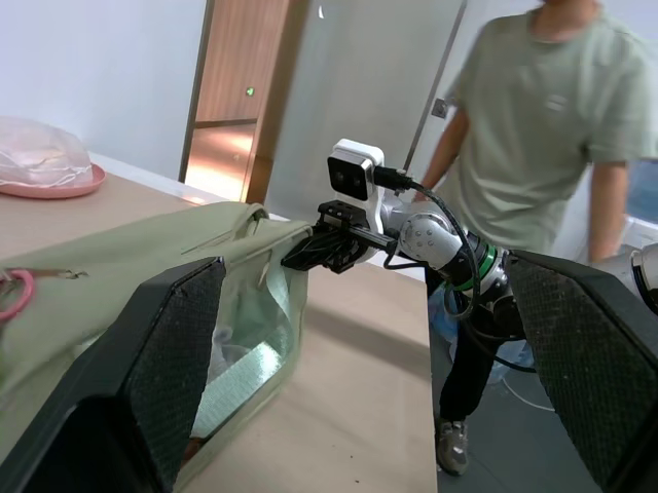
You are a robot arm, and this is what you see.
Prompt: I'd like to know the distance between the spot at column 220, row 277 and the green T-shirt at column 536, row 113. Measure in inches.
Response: 38.8 in.

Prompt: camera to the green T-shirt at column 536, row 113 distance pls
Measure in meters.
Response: 0.899 m.

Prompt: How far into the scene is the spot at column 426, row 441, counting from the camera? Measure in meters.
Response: 0.360 m.

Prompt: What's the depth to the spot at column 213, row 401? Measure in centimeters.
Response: 28.4 cm.

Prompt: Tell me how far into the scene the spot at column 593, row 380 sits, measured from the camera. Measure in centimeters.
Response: 6.8 cm.

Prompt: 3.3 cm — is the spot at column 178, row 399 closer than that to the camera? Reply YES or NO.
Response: NO.

